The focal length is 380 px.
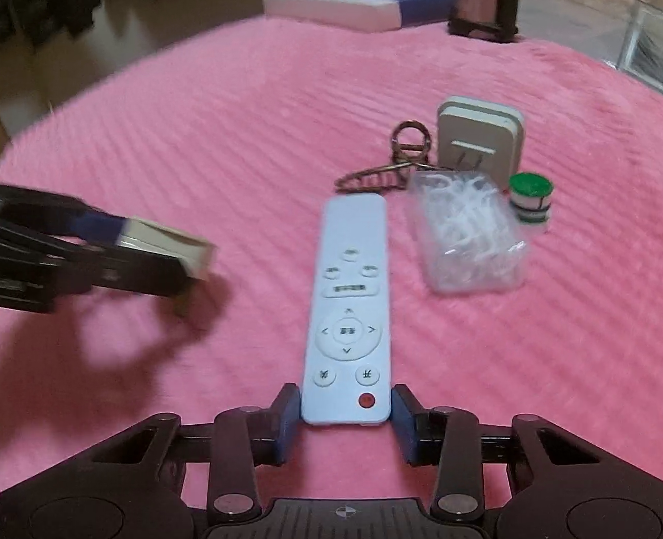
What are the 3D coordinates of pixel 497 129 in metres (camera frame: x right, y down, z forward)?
(0.106, -0.092, 0.221)

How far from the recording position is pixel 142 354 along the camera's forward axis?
18.8 centimetres

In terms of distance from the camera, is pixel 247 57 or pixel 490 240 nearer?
pixel 490 240

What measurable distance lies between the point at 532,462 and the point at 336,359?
0.328 feet

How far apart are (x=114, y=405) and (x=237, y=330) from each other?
0.261ft

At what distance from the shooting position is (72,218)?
175 millimetres

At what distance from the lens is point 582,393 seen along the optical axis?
146 millimetres

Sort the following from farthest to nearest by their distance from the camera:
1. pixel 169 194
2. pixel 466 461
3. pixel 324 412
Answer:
pixel 169 194 > pixel 324 412 > pixel 466 461

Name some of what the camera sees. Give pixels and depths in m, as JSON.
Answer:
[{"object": "pink blanket", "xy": [193, 127], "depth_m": 0.369}, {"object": "white remote", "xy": [347, 309], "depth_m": 0.175}]

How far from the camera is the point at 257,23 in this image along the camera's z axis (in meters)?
0.695

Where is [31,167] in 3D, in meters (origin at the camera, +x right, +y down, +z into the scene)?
(-0.427, -0.155, 0.410)

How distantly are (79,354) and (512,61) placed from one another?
0.591 m

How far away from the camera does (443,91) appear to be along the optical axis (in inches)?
14.57

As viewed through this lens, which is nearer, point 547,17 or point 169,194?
point 169,194

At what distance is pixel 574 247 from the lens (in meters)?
0.207

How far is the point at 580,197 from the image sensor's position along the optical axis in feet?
0.779

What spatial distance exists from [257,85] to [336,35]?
0.782 feet

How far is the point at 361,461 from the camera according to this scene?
0.459ft
